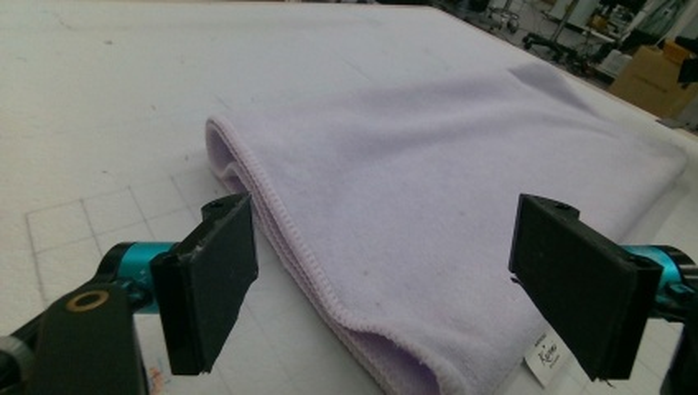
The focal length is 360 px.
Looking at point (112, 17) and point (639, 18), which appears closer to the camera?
point (112, 17)

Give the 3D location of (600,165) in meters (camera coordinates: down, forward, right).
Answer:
(-0.026, 0.286, 0.202)

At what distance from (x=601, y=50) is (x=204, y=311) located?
3953mm

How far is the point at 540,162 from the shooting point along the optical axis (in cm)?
26.8

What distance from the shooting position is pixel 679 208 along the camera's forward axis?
0.282 metres

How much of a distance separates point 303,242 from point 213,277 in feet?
0.249

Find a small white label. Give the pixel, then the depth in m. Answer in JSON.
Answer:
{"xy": [544, 359], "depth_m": 0.153}

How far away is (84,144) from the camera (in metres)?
0.190

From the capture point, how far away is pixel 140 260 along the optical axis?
0.073 m

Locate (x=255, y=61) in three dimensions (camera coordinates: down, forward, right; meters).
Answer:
(-0.118, 0.308, -0.081)

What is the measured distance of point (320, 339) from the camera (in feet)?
0.459

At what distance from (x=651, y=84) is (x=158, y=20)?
3.119 metres

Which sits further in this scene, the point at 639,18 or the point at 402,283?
the point at 639,18

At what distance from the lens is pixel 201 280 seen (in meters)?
0.069

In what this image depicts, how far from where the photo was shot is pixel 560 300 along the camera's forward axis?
0.080 metres

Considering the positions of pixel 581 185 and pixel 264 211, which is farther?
pixel 581 185

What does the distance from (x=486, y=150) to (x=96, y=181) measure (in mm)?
241

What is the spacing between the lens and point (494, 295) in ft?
0.534
